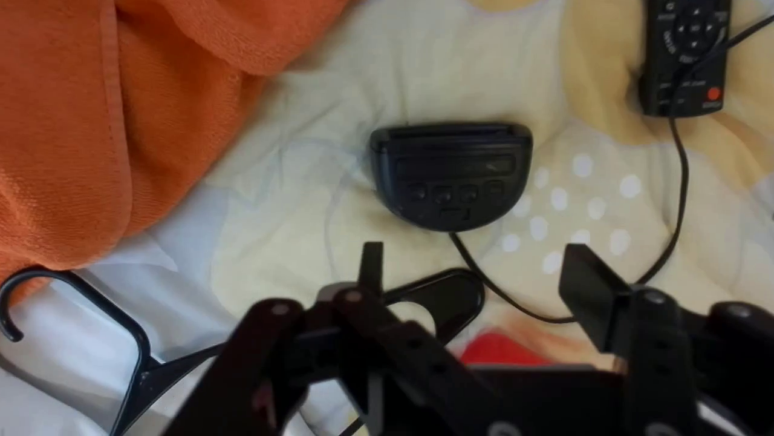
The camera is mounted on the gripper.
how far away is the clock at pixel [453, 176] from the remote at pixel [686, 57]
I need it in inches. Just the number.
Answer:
6.3
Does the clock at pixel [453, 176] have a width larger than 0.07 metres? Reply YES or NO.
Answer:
YES.
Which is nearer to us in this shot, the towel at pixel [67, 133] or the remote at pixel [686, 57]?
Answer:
towel
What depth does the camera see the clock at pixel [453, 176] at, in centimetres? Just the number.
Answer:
26.5
